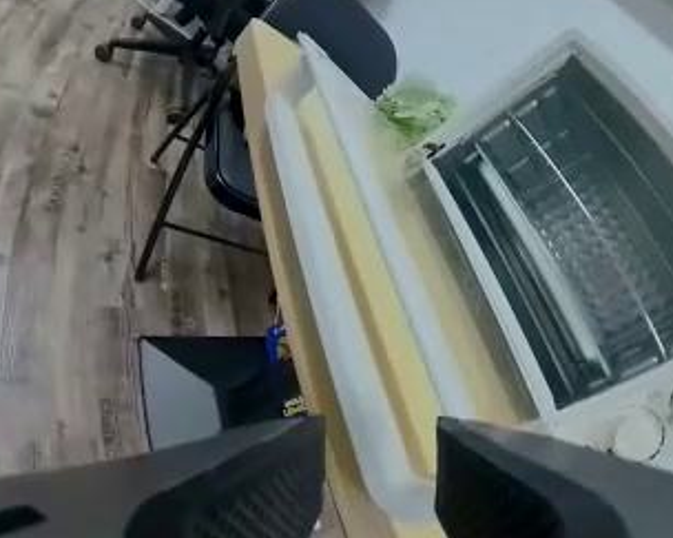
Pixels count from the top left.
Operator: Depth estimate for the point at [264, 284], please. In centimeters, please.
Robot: 111.9 cm
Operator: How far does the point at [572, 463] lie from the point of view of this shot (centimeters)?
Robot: 6.2 cm
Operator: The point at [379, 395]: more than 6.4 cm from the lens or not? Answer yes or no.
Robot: Yes
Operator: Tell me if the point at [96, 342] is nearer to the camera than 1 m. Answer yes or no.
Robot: Yes
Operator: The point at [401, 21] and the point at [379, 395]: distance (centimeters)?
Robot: 130.4 cm
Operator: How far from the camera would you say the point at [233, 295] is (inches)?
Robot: 40.3 in
